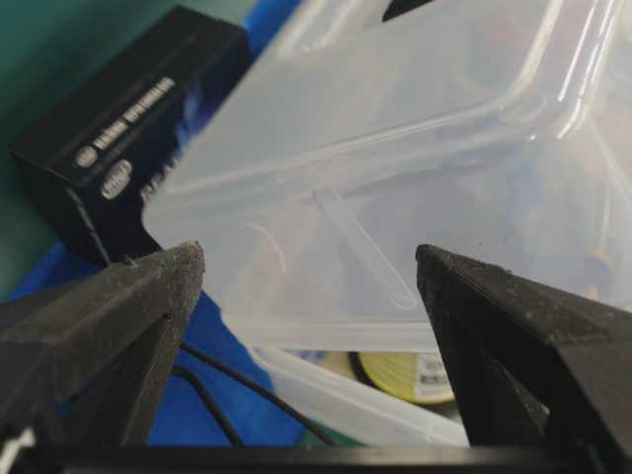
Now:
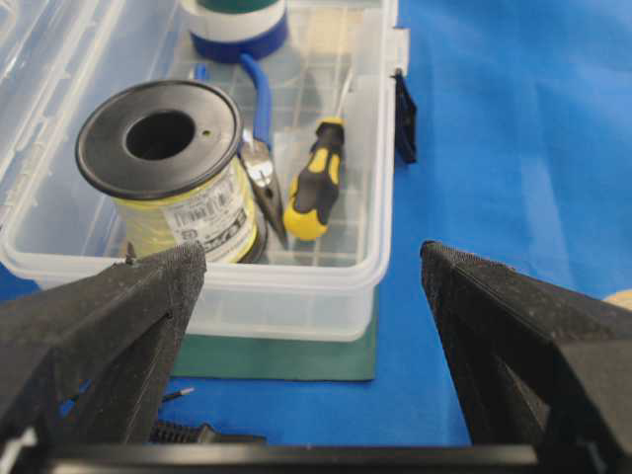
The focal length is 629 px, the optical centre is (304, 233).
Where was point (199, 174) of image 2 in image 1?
hidden
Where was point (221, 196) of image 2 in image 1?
hidden
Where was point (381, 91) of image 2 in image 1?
out of view
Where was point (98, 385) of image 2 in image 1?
on the gripper
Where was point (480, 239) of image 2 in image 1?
out of view
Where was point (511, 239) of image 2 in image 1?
out of view
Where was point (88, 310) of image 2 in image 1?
on the gripper
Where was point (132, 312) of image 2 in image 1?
on the gripper
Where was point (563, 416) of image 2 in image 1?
on the gripper
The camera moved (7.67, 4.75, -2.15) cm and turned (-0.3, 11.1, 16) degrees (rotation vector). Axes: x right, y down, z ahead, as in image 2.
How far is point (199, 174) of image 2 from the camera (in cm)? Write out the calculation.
In image 1: hidden, so can't triangulate
Depth ≈ 29.3 cm
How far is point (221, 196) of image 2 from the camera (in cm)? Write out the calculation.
In image 1: hidden, so can't triangulate
Depth ≈ 31.9 cm
